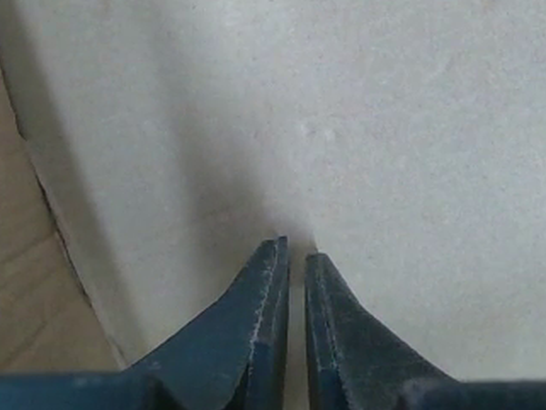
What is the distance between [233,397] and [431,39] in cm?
9.9

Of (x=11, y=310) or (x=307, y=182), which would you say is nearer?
(x=11, y=310)

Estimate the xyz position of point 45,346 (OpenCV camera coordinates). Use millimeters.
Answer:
(-45, 28, 133)

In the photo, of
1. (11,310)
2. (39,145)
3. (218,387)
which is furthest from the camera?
(39,145)

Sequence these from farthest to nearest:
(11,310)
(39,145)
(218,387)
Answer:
1. (39,145)
2. (11,310)
3. (218,387)

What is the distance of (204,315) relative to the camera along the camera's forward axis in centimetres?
10.4

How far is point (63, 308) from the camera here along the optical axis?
0.14 m

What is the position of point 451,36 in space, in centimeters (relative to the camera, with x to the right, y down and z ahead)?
(3.9, -3.7, 14.1)

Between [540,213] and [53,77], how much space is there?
0.11 metres

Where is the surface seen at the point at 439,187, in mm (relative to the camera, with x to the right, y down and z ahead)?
(38, -4, 148)

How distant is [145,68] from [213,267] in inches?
1.84

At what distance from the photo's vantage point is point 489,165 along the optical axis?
14.7 cm

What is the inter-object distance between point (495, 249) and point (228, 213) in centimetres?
6.2

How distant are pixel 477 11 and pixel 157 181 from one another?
79mm

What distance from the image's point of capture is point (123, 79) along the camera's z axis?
0.474 ft

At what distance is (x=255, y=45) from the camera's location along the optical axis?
14.2 cm

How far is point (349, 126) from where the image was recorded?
14.6 centimetres

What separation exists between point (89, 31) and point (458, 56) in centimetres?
8.0

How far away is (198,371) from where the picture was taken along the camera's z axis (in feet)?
0.27

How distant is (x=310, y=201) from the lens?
0.15 meters

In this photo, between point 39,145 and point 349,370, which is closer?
point 349,370

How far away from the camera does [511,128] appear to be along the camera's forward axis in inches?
5.72
